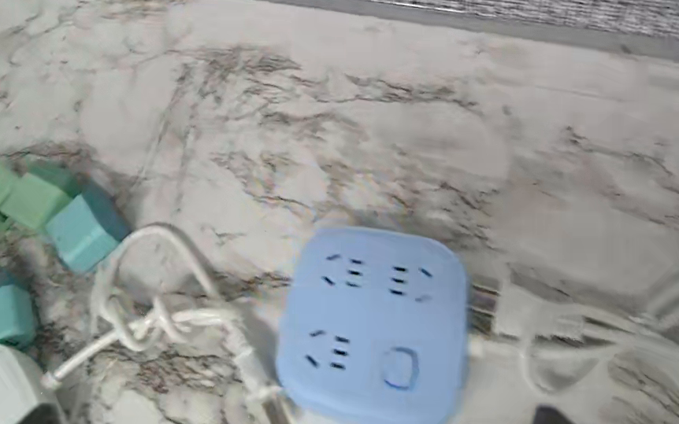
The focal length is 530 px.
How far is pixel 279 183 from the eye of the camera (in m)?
0.39

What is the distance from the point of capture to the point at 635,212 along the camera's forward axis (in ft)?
1.10

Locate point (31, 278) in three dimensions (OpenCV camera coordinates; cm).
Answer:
(-23.0, 4.5, 38.4)

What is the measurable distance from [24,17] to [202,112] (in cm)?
27.8

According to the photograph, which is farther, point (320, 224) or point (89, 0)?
point (89, 0)

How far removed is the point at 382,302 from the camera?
30.3 cm

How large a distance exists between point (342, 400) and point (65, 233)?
0.22 meters

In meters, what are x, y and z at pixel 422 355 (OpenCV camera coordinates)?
(0.041, 0.067, 0.287)

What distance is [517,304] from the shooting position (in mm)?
308

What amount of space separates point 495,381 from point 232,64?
1.005 feet

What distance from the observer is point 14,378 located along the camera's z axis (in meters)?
0.32

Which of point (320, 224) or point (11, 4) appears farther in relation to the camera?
point (11, 4)

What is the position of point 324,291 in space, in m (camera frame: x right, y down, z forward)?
(-0.010, 0.041, 0.310)

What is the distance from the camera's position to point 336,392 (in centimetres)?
28.6

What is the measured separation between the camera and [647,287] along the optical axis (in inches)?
12.45

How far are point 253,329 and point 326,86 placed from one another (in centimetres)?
18.6

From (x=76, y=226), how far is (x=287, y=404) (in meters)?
0.19

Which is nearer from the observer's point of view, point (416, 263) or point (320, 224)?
point (416, 263)

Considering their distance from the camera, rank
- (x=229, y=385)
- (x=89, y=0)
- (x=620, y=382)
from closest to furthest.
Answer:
(x=620, y=382)
(x=229, y=385)
(x=89, y=0)

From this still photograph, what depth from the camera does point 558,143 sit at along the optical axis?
362mm

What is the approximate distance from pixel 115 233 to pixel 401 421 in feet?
0.75

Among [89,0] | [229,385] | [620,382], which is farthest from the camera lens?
[89,0]

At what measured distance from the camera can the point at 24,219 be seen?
38.0cm
